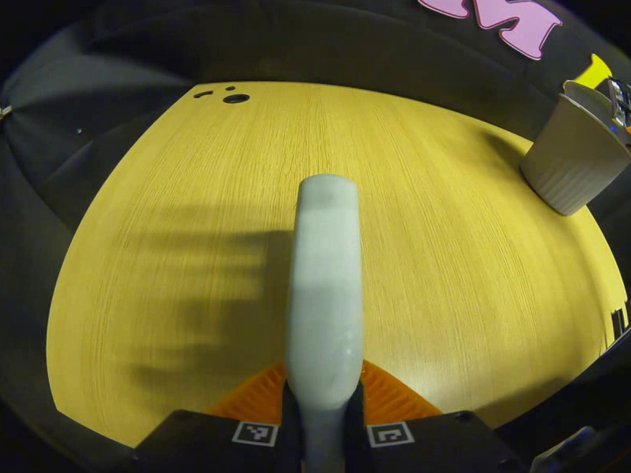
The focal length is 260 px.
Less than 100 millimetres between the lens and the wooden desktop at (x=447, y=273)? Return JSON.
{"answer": false}
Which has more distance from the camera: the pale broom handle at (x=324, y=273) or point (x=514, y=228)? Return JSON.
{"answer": "point (x=514, y=228)"}
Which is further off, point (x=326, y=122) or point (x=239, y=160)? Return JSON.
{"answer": "point (x=326, y=122)"}
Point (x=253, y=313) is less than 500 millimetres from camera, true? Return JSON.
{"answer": true}
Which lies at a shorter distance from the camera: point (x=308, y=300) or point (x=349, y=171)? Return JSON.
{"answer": "point (x=308, y=300)"}
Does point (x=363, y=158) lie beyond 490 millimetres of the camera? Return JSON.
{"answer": false}
